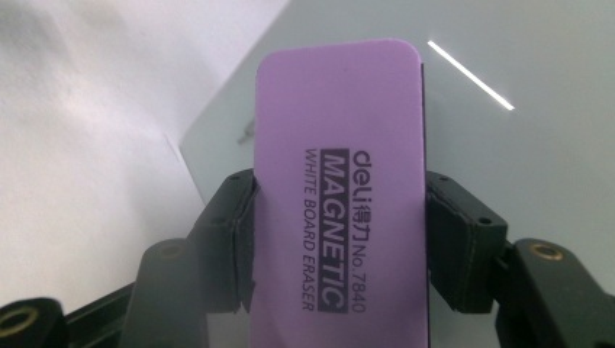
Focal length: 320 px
Q: how far between the spot at pixel column 419, row 119 and the spot at pixel column 245, row 254
(Unit: cm)
A: 5.4
Q: please estimate depth for the spot at pixel column 274, row 271
(Unit: cm)
A: 8.1
Q: What's the range from the camera to the spot at pixel column 273, row 132 (cm)?
A: 8.7
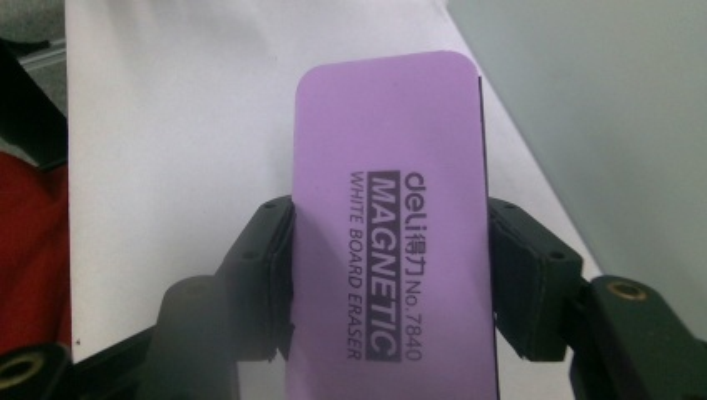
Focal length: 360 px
Q: how far between the spot at pixel column 456, row 122 and the spot at pixel column 152, row 52
(Unit: cm)
A: 17.9
Q: please estimate depth for the spot at pixel column 557, row 107
(Unit: cm)
A: 14.6
Q: What's the range from the camera to the spot at pixel column 399, row 67 (cm)?
A: 8.9
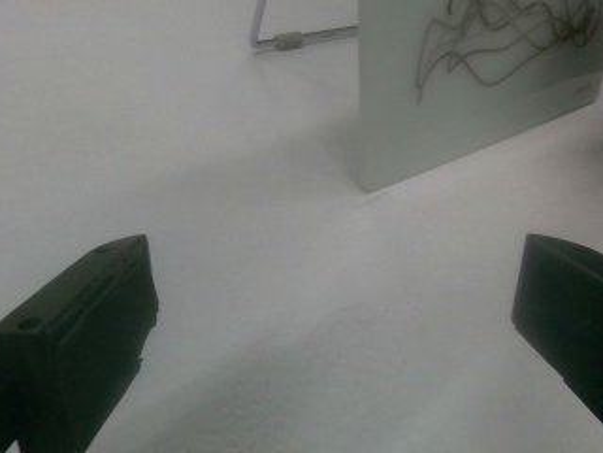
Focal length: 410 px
Q: how far between the spot at pixel column 93, row 172 and the spot at pixel column 189, row 221
(Unit: cm)
A: 5.3
Q: please estimate depth for the spot at pixel column 10, row 221
(Unit: cm)
A: 16.1
Q: What's the range from the camera to the spot at pixel column 573, row 285 (cm)?
A: 7.6
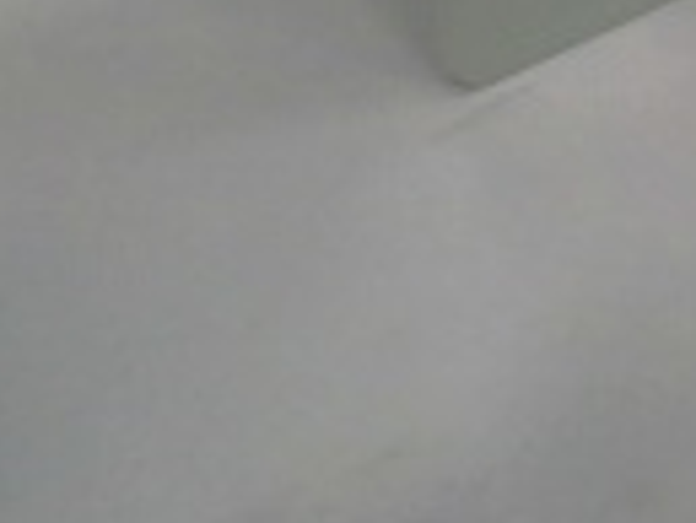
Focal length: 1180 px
Q: how far between the spot at pixel column 218, row 191 and the spot at pixel column 585, row 266
(Unit: cm)
A: 5.5
Q: please estimate depth for the spot at pixel column 218, row 191
(Unit: cm)
A: 17.3
Q: What's the range from the camera to the spot at pixel column 455, row 40 (cm)?
A: 18.3
